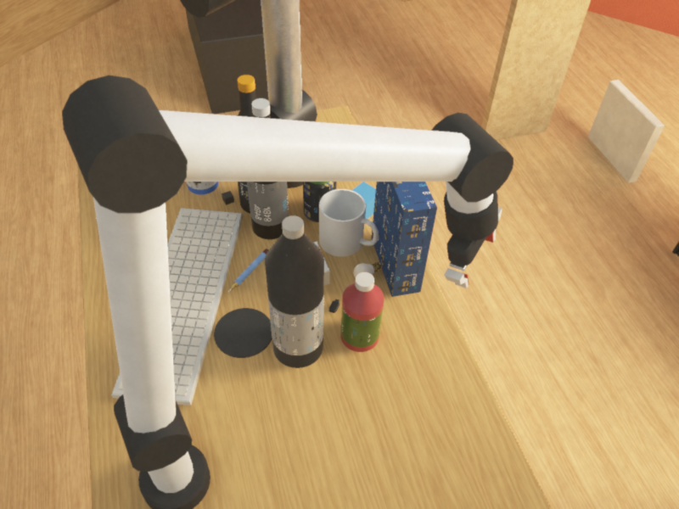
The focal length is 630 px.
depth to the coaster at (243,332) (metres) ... 1.1
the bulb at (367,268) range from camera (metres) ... 1.2
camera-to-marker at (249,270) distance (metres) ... 1.2
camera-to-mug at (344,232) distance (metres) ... 1.2
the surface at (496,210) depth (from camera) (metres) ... 0.8
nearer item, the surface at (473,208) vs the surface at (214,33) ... surface at (473,208)
